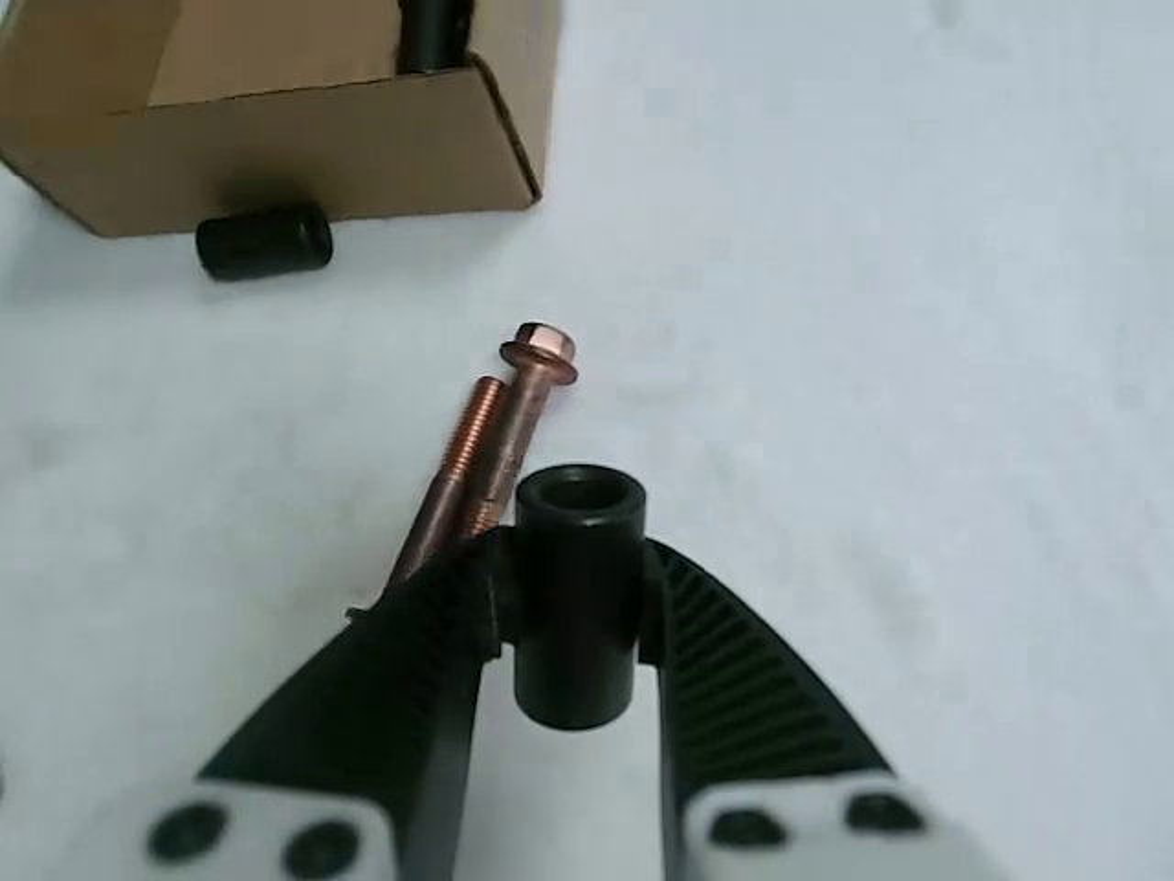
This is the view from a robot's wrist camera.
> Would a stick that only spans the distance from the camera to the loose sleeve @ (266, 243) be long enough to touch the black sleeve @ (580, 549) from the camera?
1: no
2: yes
2
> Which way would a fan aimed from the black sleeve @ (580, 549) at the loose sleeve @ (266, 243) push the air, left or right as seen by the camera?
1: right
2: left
2
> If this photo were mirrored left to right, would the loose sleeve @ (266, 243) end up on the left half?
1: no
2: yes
1
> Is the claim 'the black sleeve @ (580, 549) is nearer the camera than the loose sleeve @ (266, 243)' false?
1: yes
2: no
2
